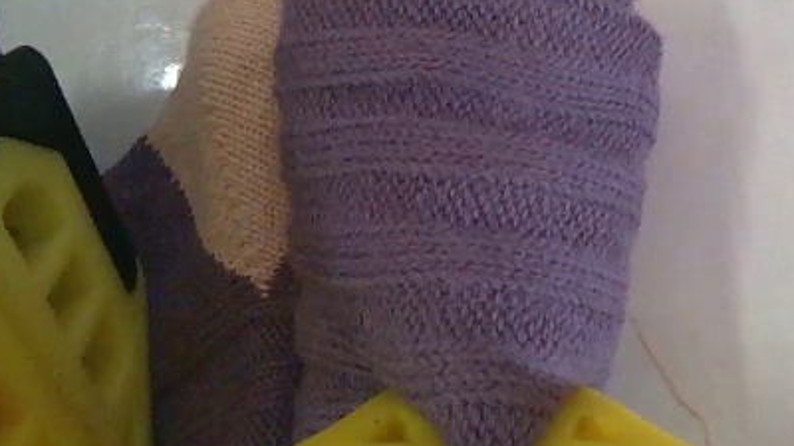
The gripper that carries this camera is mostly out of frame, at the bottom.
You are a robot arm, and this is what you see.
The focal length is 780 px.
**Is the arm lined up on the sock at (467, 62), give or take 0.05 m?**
Yep

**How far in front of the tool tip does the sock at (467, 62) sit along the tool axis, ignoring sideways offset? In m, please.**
0.024

